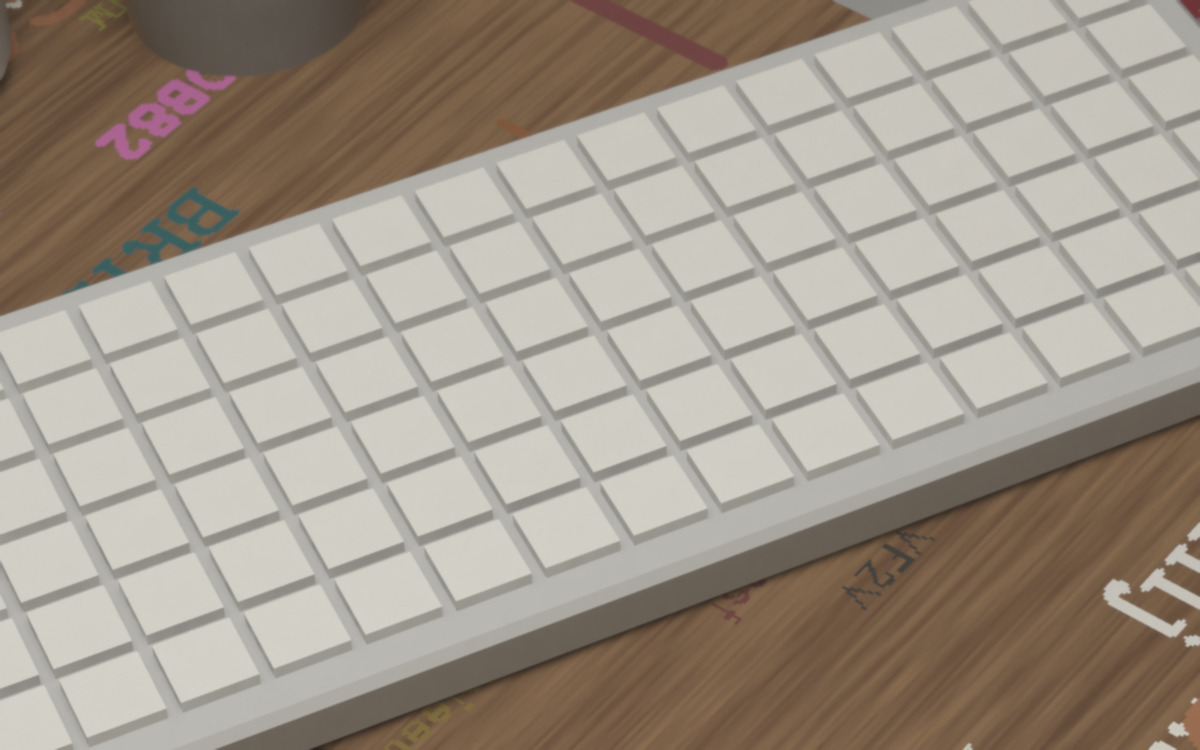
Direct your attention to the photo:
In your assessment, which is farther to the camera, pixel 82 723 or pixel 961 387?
pixel 961 387

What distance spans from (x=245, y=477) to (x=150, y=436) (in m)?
0.023

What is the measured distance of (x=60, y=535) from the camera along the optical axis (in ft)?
2.773

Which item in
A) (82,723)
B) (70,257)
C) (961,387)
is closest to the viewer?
(82,723)

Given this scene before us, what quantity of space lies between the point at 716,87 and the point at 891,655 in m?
0.156

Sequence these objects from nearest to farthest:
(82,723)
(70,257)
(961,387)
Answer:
1. (82,723)
2. (961,387)
3. (70,257)

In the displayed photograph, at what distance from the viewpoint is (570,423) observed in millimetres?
861

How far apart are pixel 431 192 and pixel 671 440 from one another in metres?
0.088

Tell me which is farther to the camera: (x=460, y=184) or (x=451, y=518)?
(x=460, y=184)

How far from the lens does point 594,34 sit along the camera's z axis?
0.970 metres

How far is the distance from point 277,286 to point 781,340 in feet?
0.348

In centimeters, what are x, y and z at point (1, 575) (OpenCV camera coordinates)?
(-11.8, 3.9, 84.3)

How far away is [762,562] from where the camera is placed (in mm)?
846

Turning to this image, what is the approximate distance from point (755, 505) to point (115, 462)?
5.07 inches

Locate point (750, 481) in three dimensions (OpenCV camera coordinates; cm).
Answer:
(3.0, 2.1, 84.7)

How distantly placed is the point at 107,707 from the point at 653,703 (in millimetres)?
105

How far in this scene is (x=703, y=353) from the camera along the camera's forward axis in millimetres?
873

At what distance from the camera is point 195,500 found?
2.790ft

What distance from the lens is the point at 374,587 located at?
83.2cm

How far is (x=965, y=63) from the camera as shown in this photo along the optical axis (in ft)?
3.065

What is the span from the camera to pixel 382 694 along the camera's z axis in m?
0.822

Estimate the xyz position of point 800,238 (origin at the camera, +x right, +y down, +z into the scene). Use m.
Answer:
(0.042, -0.029, 0.895)
